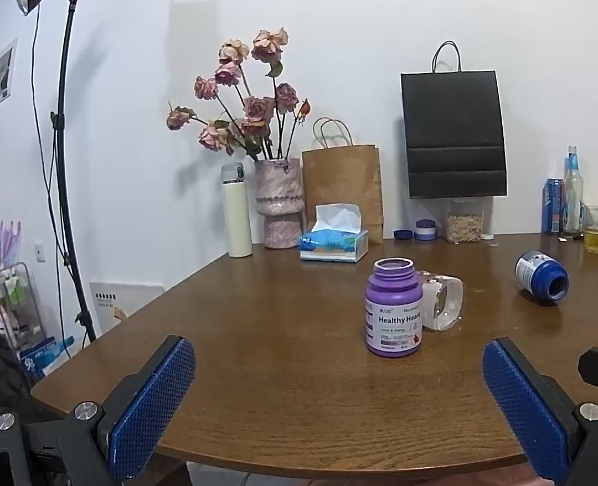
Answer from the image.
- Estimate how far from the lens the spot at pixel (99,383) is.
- 32.0 cm
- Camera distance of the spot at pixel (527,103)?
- 76.6 cm
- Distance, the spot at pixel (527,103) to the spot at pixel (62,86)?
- 133.6 cm
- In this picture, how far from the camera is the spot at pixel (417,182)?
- 79.6 cm
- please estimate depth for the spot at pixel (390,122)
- 88.0 cm
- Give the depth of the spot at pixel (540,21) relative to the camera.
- 67.8 cm
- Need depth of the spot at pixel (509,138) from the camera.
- 80.9 cm
